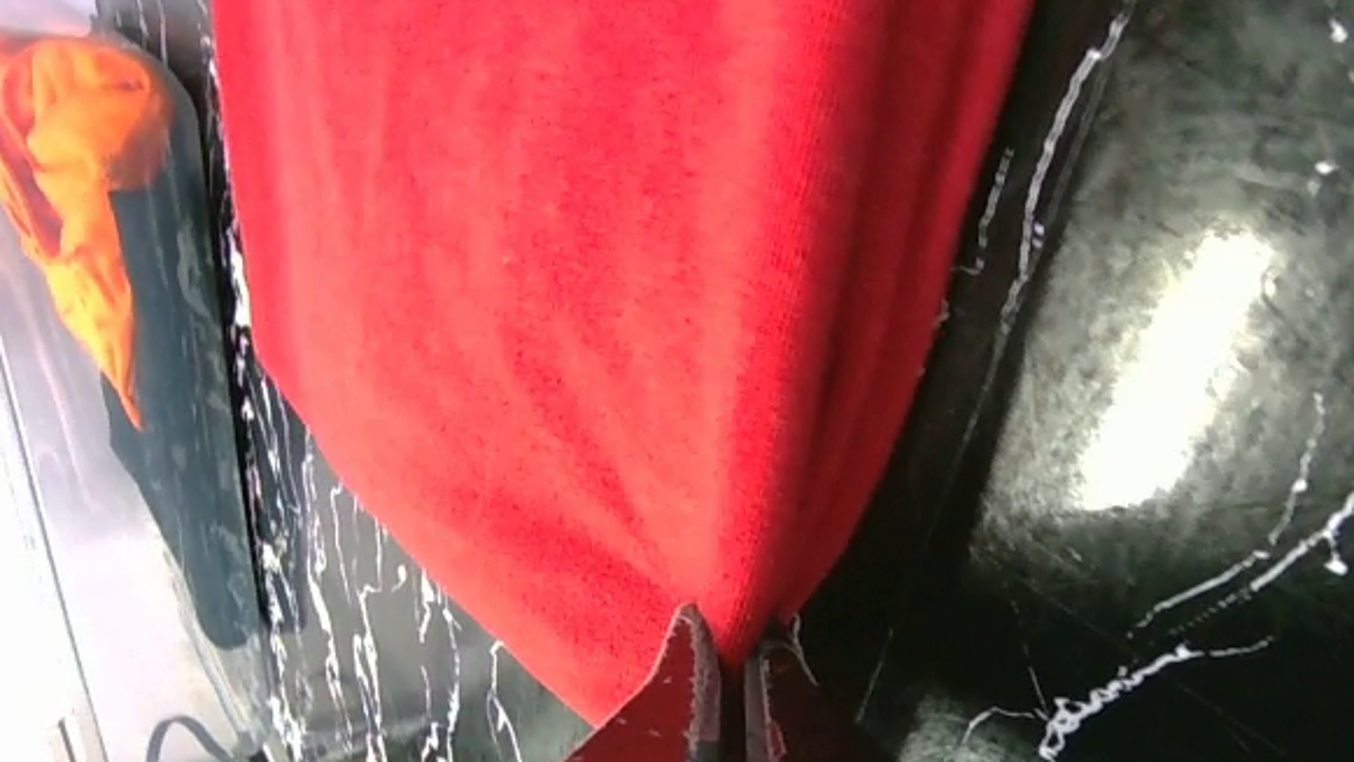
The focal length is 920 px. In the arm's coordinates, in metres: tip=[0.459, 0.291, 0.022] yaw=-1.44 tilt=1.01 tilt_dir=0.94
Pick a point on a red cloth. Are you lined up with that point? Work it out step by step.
Red cloth: at (574, 290)
Going straight down, the gripper lands at: (781, 612)
Offset right in the image ≈ -0.035 m
Offset up in the image ≈ 0.054 m
Image right, in the arm's axes = (cos(yaw), sin(yaw)) = (cos(-1.44), sin(-1.44)) = (0.130, -0.991)
Image up, in the arm's axes = (-sin(yaw), cos(yaw)) = (0.991, 0.130)
Move = offset right × image right + offset up × image up = -0.035 × (0.130, -0.991) + 0.054 × (0.991, 0.130) = (0.049, 0.042) m
Target = tip + move = (0.459, 0.291) + (0.049, 0.042) = (0.508, 0.333) m
Distance to move = √(0.049² + 0.042²) = 0.065 m
Lined up (within 0.02 m)? 0.065 ≥ 0.02, so no
